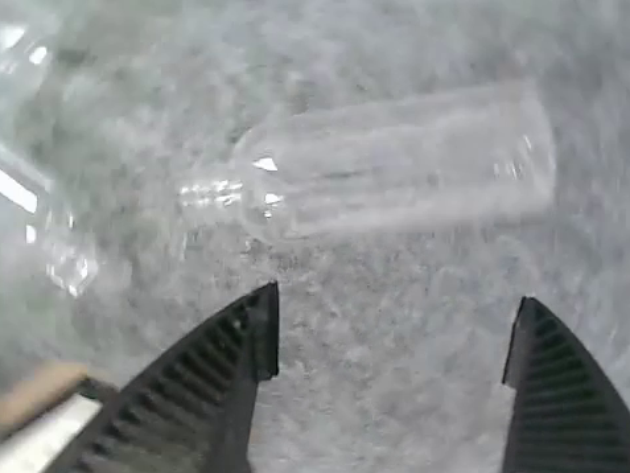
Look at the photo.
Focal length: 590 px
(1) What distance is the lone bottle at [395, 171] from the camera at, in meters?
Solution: 0.212 meters
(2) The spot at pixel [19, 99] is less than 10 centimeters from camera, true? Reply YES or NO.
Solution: NO
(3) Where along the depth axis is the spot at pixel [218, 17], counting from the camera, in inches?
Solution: 7.7 inches
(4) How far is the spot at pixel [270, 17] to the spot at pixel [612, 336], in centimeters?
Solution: 17.8 centimeters
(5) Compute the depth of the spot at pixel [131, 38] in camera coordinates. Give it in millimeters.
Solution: 197 millimeters
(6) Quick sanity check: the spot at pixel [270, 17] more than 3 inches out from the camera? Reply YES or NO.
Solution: YES
